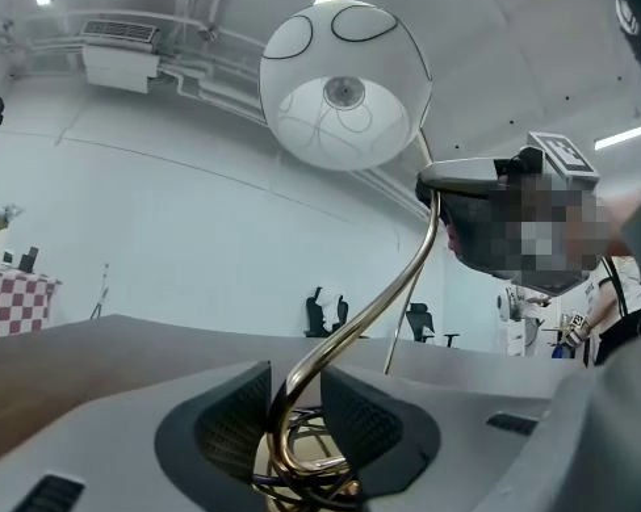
Prompt: I need to know which is nearer the camera, point x=418, y=340 or point x=162, y=130.
Response: Point x=162, y=130

Prompt: Tell me the distance from the camera to point x=319, y=213.
Response: 2.48 m

Prompt: Report the depth value at point x=162, y=243.
Response: 1.44 m

Prompt: Of point x=239, y=322 and point x=262, y=191, is the latter farther from the camera?
Response: Yes

Prompt: Estimate the distance that separates point x=319, y=213 and point x=239, y=322.
Response: 1.59 m

